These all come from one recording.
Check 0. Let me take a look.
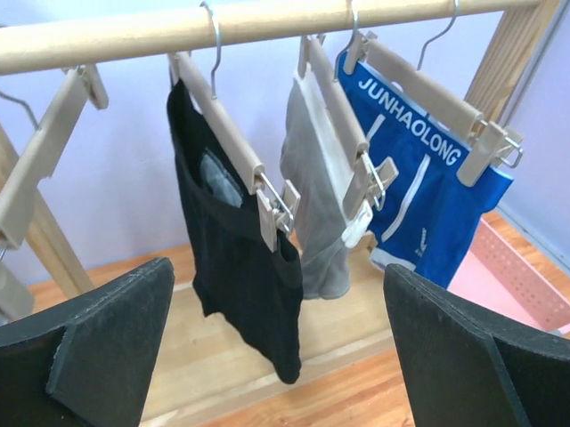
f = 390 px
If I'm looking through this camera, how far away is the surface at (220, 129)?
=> The depth is 31.7 cm.
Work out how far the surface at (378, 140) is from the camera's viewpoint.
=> The camera is 49.0 cm from the surface at (378, 140).
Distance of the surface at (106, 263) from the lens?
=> The depth is 80.3 cm.
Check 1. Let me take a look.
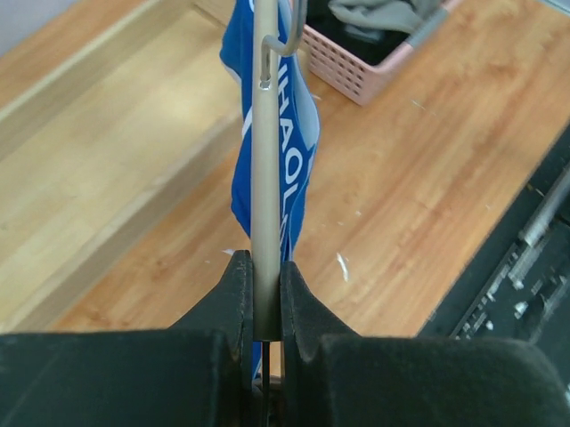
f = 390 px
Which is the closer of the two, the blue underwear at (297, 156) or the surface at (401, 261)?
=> The blue underwear at (297, 156) is in front.
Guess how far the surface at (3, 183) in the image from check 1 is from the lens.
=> The camera is 48.3 cm from the surface at (3, 183) in the image from check 1.
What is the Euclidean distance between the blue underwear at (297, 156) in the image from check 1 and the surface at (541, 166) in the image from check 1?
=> Approximately 48.9 cm.
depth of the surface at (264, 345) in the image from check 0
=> It's roughly 41.3 cm from the lens.
